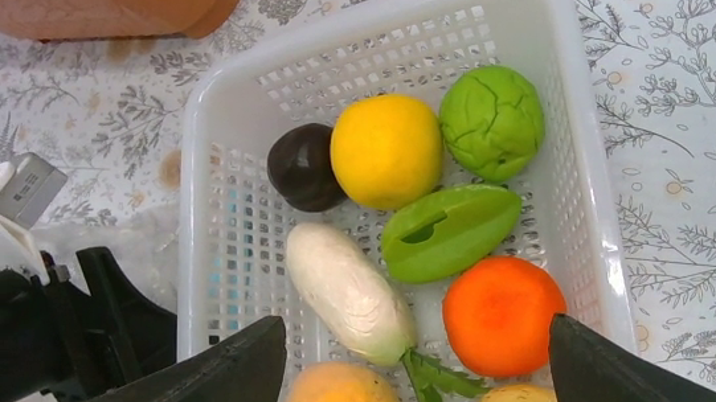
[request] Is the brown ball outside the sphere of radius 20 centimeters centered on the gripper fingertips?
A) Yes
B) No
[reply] A
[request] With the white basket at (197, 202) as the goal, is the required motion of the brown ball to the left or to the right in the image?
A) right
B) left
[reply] B
